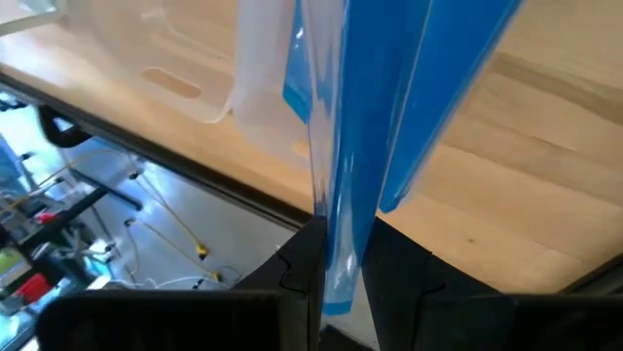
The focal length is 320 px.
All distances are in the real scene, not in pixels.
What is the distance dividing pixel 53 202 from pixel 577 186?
3.764 meters

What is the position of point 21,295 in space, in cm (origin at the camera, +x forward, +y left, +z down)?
(204.5, 191.5, 76.6)

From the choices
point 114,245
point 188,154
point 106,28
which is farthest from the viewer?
point 114,245

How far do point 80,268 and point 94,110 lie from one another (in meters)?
4.325

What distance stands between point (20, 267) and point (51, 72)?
221.5cm

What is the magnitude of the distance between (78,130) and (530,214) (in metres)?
0.613

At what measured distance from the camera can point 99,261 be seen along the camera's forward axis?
3.860 m

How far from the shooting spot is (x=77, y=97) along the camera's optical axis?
453 millimetres

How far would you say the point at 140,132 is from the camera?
1.450ft

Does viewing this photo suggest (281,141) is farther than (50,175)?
No

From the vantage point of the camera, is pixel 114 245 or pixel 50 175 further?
pixel 114 245

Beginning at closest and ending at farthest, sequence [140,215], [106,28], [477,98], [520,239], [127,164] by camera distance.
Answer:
[477,98]
[520,239]
[106,28]
[127,164]
[140,215]

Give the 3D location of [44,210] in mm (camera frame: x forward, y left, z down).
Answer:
(2944, 2553, 296)

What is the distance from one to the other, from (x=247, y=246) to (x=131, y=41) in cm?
218.1

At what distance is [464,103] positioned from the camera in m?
0.236

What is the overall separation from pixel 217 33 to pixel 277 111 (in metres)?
0.089

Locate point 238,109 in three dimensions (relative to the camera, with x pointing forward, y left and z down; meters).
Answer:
(0.335, 0.081, -0.073)

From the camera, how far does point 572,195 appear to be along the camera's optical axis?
0.245 metres

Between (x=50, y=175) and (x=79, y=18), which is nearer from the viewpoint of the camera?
(x=79, y=18)

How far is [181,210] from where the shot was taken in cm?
248.2

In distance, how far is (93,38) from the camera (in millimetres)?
363

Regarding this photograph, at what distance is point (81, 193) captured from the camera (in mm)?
2900

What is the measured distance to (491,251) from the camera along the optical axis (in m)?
0.314
